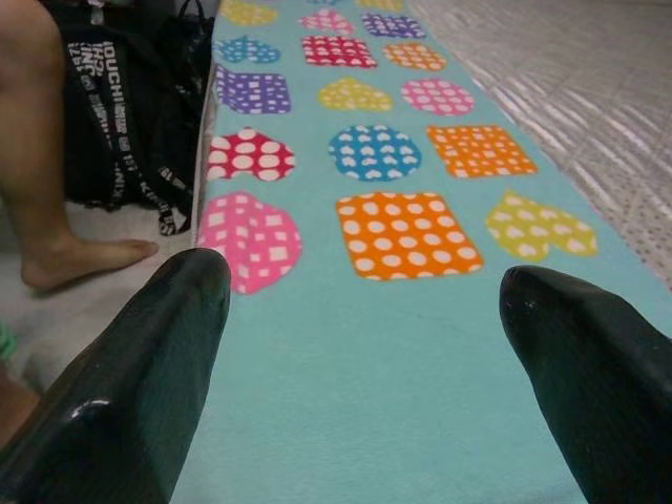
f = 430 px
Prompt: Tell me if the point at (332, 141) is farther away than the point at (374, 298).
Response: yes

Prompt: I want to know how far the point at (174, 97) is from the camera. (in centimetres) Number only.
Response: 103.0

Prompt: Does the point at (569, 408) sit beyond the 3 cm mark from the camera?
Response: yes

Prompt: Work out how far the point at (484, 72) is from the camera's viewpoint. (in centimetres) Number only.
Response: 87.2

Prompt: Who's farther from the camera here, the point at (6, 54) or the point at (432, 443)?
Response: point at (6, 54)

